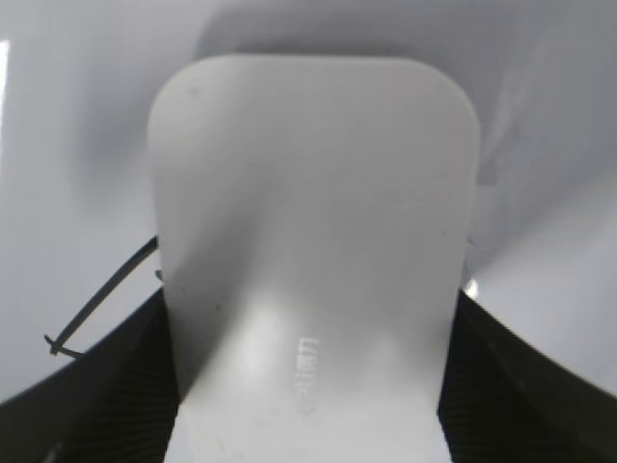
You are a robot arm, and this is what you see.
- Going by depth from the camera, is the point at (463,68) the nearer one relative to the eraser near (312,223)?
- Nope.
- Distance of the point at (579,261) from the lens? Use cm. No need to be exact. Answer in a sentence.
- The point at (579,261) is at a depth of 14 centimeters.
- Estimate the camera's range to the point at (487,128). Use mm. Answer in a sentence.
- Seen from the camera, the point at (487,128) lies at a depth of 127 millimeters.
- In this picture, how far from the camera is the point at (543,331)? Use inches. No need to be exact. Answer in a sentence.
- The distance between the lens and the point at (543,331) is 6 inches.
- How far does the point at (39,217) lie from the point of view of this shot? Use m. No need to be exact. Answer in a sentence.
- In this image, the depth of the point at (39,217) is roughly 0.15 meters.
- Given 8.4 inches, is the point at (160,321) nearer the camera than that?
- Yep.
